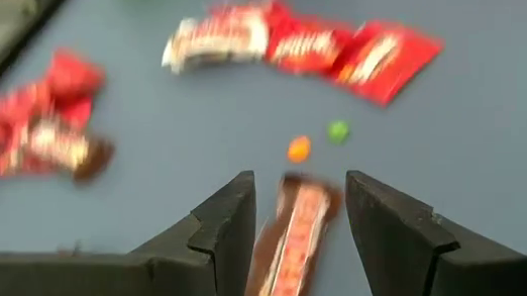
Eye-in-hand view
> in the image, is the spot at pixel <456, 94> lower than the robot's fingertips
No.
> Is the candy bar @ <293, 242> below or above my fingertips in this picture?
Below.
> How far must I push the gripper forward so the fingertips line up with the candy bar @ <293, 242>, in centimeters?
Approximately 4.5 centimeters.
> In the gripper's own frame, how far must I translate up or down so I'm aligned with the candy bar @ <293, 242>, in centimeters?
Down 5.6 centimeters.
